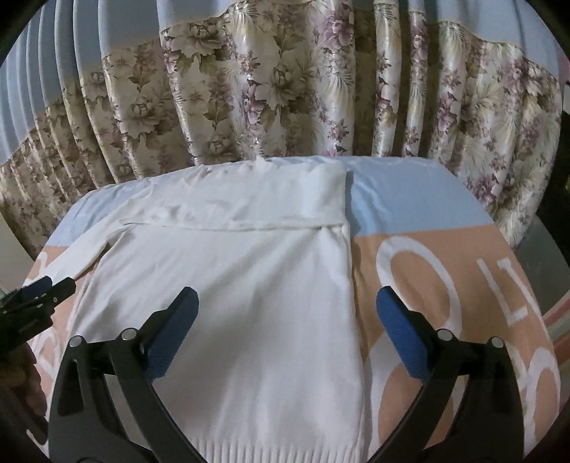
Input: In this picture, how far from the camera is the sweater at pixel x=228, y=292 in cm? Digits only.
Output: 22.8
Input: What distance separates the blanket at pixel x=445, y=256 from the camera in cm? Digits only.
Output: 23.7
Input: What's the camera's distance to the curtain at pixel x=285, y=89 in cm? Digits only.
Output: 52.4
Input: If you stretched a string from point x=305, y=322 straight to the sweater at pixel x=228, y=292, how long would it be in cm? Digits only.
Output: 8.9
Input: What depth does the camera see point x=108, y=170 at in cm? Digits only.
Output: 64.6
